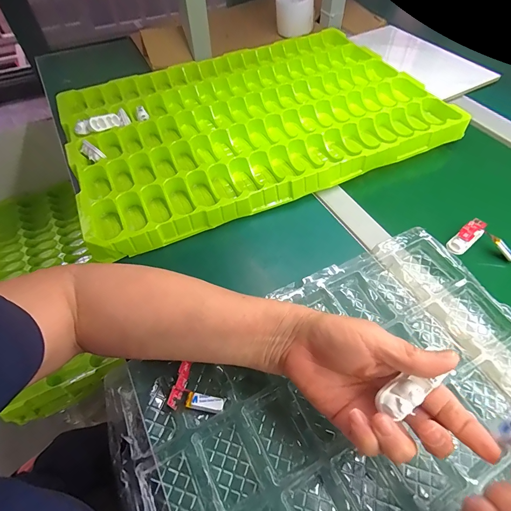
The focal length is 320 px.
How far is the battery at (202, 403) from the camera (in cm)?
28.3
